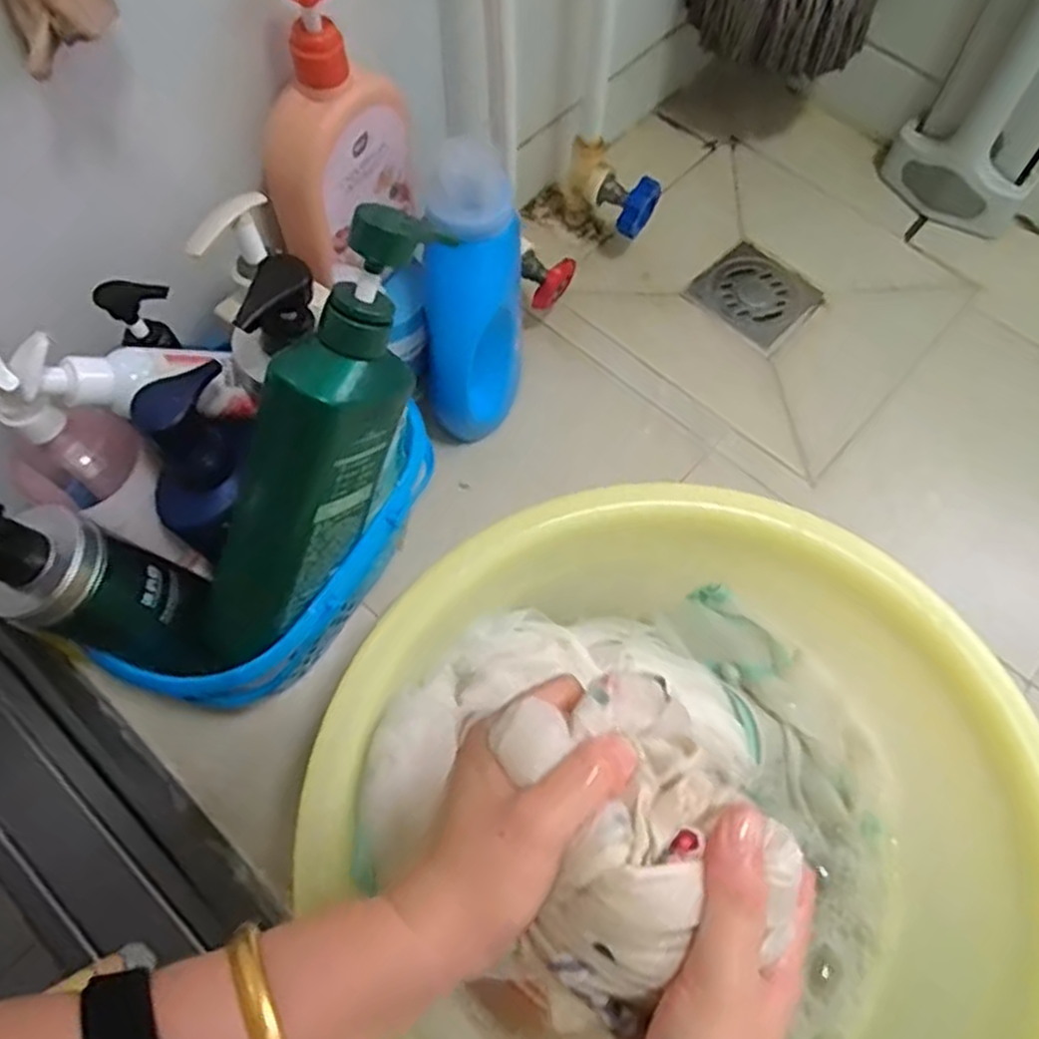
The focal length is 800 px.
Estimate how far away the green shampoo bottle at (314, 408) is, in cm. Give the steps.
Edge pixels: (399, 209), (240, 664)
Physical size ≈ 26.4 cm
Apparent size = √((399 − 240)² + (664 − 209)²) = 482 px
Depth = focal length × physical size / apparent size = 800 × 26.4 / 482 = 43.8 cm
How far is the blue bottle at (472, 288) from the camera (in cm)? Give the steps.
Edge pixels: (468, 135), (474, 442)
Physical size ≈ 22.6 cm
Apparent size = √((474 − 468)² + (442 − 135)²) = 307 px
Depth = focal length × physical size / apparent size = 800 × 22.6 / 307 = 58.9 cm
